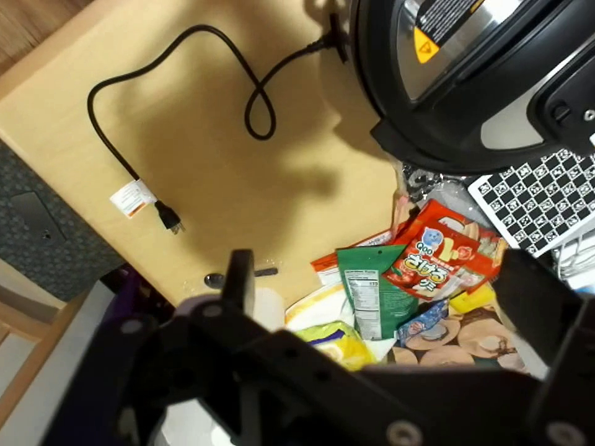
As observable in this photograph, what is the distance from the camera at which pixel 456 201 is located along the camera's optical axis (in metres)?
0.73

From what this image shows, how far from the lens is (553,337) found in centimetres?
13.0

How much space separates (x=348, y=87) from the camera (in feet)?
2.16

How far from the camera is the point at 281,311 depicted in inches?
33.01

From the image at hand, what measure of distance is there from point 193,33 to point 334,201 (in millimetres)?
330

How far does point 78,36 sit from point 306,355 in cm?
66.8

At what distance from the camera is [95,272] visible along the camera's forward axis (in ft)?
3.86

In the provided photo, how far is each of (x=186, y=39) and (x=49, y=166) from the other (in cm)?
30.3

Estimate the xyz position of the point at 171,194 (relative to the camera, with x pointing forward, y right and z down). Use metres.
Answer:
(0.745, -0.206, -0.047)

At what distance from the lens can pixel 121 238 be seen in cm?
78.6

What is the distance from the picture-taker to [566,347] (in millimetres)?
95

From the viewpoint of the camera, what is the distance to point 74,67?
63.9 cm

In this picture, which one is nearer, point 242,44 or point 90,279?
point 242,44

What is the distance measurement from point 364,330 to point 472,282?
0.21m

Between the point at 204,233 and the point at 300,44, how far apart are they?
13.74 inches

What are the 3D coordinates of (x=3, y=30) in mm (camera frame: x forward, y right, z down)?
(1340, -869, -571)

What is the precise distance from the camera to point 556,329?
0.13m

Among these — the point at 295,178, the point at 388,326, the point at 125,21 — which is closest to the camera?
the point at 125,21

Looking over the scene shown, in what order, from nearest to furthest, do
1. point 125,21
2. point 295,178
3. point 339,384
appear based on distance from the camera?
point 339,384
point 125,21
point 295,178

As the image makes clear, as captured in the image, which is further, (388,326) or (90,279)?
(90,279)

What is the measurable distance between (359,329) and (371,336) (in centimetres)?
2.5

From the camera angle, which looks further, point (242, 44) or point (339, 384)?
point (242, 44)

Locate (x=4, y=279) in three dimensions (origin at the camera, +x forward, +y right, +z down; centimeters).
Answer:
(121.3, -78.6, 15.2)
